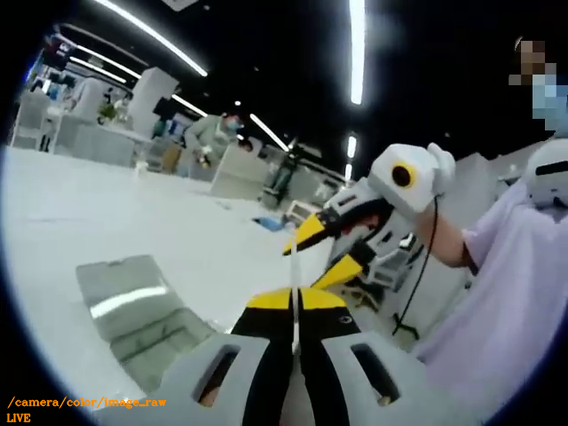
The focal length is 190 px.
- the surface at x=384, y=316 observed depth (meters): 2.1
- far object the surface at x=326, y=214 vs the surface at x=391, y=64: surface at x=391, y=64
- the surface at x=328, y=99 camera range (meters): 3.2
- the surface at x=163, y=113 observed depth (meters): 2.7
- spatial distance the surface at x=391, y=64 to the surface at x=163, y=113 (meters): 3.9
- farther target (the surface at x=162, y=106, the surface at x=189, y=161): surface at x=162, y=106
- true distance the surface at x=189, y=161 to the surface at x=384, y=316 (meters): 3.0
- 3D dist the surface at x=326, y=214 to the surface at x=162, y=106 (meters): 4.0
